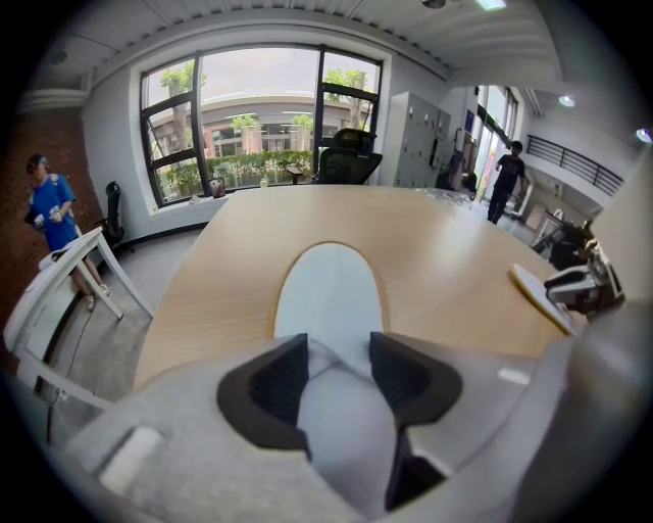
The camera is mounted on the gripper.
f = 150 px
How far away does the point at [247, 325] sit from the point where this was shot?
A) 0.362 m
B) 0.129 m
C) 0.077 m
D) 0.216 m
B
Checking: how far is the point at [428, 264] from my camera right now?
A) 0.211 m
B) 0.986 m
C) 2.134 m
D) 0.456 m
A
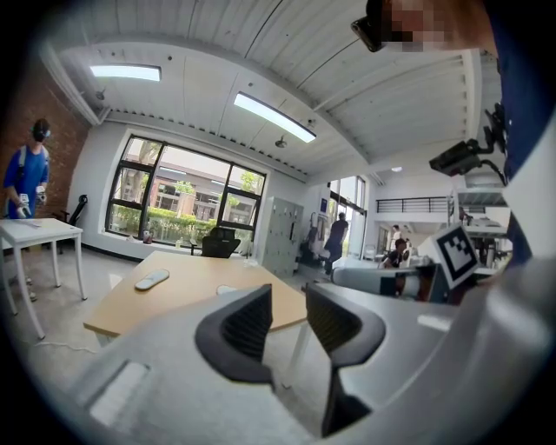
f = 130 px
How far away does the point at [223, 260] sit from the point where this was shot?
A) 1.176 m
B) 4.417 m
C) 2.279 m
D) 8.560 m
A
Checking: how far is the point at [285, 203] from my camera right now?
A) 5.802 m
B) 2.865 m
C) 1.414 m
B
